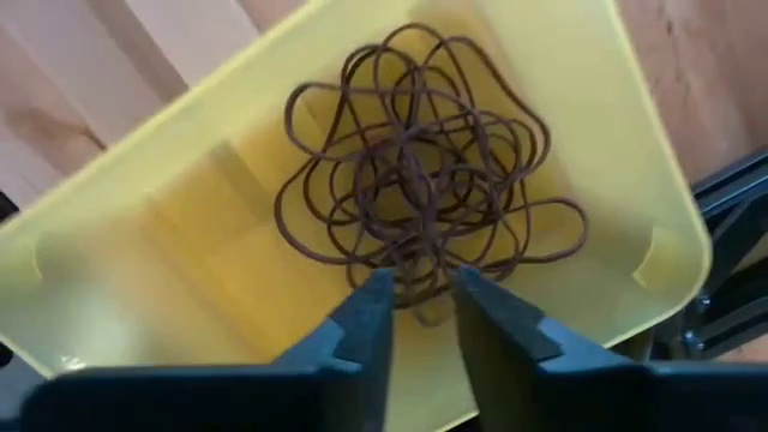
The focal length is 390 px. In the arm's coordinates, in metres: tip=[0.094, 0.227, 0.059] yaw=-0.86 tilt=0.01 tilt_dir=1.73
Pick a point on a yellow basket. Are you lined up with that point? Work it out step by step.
Yellow basket: at (156, 276)
Spot straight below the gripper: (418, 209)
Gap right in the picture ~ -0.118 m
Gap up in the picture ~ -0.033 m
Picture right, in the arm's axes = (cos(yaw), sin(yaw)) = (cos(-0.86), sin(-0.86)) = (0.652, -0.758)
Picture up, in the arm's axes = (-sin(yaw), cos(yaw)) = (0.758, 0.652)
Move = gap right * picture right + gap up * picture up = -0.118 * (0.652, -0.758) + (-0.033) * (0.758, 0.652) = (-0.102, 0.068) m
Goal = tip + move = (0.094, 0.227) + (-0.102, 0.068) = (-0.008, 0.295) m
Length of the move = sqrt((-0.102)**2 + 0.068**2) = 0.123 m
Lined up (within 0.02 m)? 0.123 >= 0.02, so no
